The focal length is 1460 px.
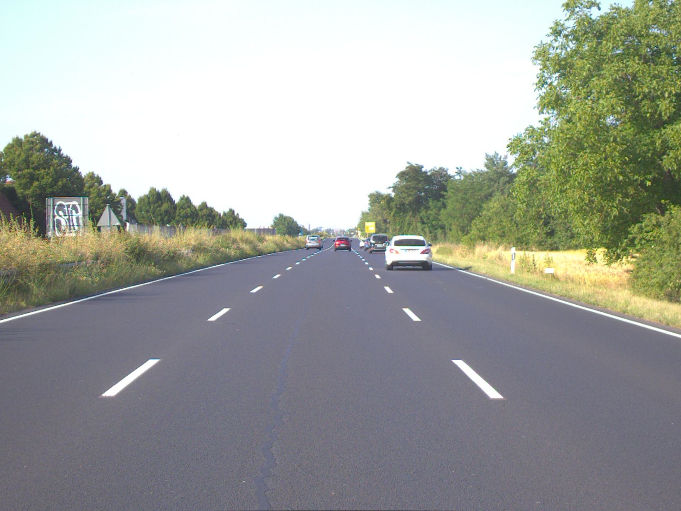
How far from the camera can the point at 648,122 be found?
139 feet

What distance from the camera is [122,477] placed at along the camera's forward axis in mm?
8945

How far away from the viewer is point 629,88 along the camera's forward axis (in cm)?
4144

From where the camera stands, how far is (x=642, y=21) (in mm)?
42513

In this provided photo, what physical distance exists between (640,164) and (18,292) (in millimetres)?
18827

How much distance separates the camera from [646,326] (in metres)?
23.4

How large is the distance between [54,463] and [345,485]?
2.05 meters

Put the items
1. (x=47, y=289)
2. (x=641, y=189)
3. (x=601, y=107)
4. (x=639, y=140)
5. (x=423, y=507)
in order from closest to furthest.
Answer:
(x=423, y=507), (x=47, y=289), (x=601, y=107), (x=639, y=140), (x=641, y=189)

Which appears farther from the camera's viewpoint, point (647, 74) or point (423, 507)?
point (647, 74)

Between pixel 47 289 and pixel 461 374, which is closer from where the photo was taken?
pixel 461 374

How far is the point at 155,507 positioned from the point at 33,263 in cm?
2567

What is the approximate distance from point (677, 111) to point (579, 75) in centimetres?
377

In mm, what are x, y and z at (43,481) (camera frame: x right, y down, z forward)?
(-1779, 1343, 8724)

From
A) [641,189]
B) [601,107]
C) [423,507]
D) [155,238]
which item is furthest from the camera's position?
[155,238]

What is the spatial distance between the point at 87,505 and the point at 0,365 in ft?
28.6

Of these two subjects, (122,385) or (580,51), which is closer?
(122,385)

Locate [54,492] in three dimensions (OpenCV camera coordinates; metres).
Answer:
(-1.68, 1.37, 8.52)

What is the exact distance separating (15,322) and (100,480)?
15462 millimetres

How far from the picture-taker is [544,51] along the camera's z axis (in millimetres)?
43379

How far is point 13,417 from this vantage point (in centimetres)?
1175

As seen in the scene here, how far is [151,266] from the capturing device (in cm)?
4762

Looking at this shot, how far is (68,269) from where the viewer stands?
3464cm

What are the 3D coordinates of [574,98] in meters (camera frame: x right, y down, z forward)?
(6.79, -4.54, 42.39)
